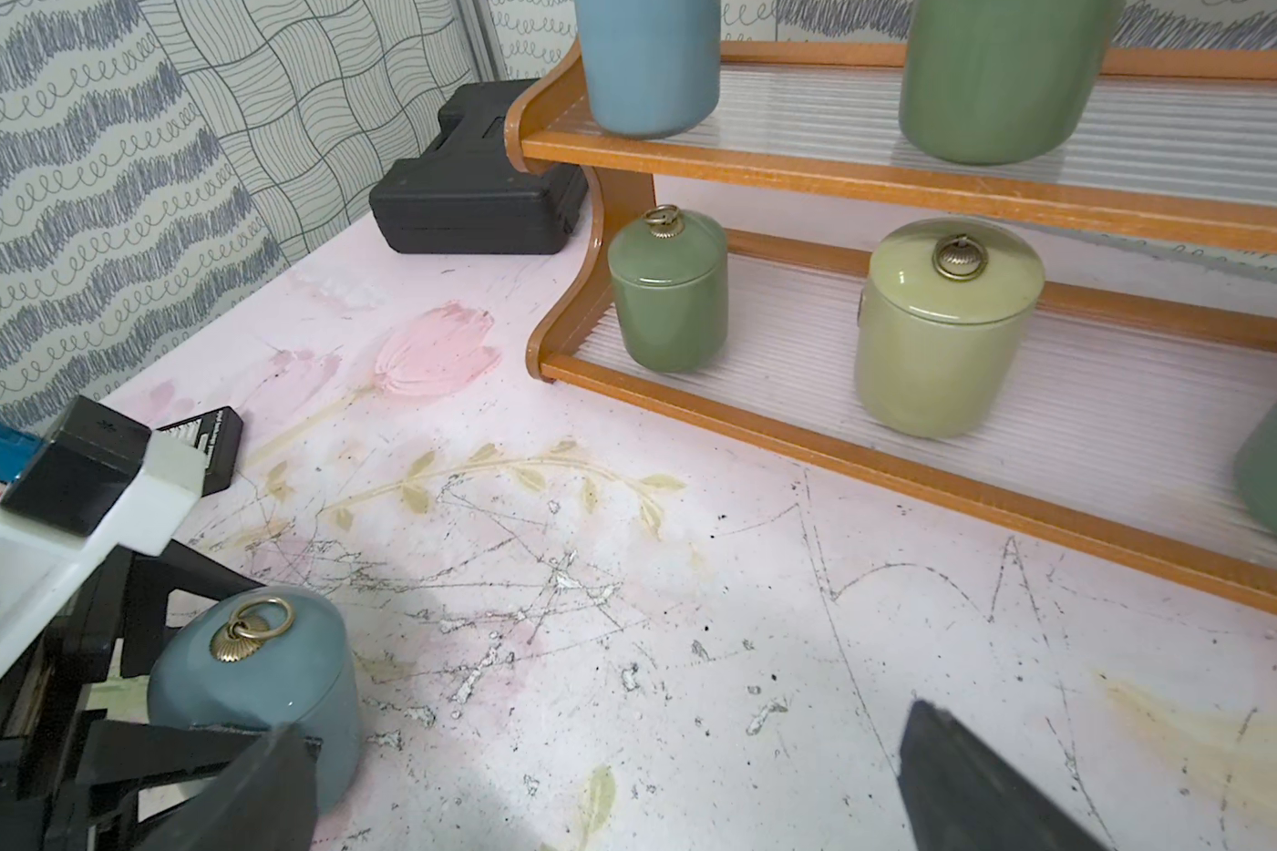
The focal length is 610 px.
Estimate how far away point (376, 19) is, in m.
0.669
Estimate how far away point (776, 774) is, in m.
0.273
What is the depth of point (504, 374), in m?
0.474
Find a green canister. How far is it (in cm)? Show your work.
Pixel: (669, 249)
Edge pixels: (613, 290), (727, 287)
Span in the image = √((727 − 613)² + (290 − 287)²) = 114 px
Actual span ≈ 7.0 cm
Distance from the camera = focal length × actual span / span in the image = 610 × 7.0 / 114 = 37.5 cm
